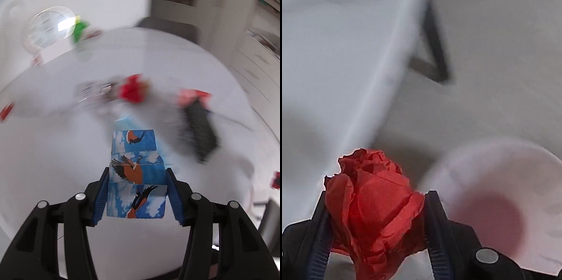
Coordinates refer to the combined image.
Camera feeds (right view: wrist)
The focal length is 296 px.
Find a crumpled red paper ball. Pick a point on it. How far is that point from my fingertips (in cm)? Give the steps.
Where the fingertips would meet: at (381, 207), depth ~ 12.9 cm
Crumpled red paper ball: at (377, 204), depth ~ 10.6 cm
Forward = object depth - fingertip depth = 10.6 - 12.9 = -2.3 cm
Right of the fingertips ~ -0.2 cm
Down from the fingertips ~ -0.8 cm
Distance = sqrt(forward**2 + right**2 + down**2) = sqrt((-2.3)**2 + (-0.2)**2 + (-0.8)**2) = 2.4 cm
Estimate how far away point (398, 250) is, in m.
0.107
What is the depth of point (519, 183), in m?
0.476
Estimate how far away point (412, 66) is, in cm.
112.8
